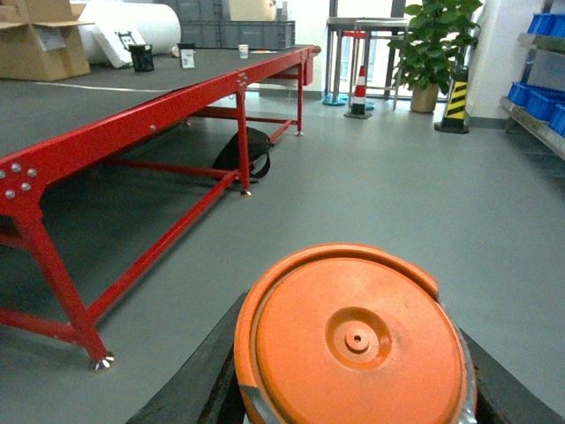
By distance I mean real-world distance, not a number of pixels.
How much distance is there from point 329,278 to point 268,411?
0.088 feet

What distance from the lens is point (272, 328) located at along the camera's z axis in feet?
0.236

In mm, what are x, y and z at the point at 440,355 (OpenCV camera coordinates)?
(27, 24, 62)

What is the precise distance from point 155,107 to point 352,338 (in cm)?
143.0

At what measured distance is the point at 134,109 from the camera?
125.7cm

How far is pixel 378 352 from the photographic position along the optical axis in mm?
64

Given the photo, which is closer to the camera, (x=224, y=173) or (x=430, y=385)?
(x=430, y=385)

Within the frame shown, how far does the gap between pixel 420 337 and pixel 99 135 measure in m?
1.208

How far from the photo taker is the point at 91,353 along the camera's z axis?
3.921 ft

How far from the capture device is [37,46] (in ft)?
5.270

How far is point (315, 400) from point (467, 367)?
2.7cm

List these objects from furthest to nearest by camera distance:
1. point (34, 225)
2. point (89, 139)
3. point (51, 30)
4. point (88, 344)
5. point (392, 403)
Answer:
1. point (51, 30)
2. point (88, 344)
3. point (89, 139)
4. point (34, 225)
5. point (392, 403)

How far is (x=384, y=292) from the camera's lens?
0.229ft

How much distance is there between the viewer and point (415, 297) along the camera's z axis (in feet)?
0.250

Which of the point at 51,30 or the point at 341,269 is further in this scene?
the point at 51,30

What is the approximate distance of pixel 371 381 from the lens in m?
0.063

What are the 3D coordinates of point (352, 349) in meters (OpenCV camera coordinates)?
(0.012, 0.024, 0.064)
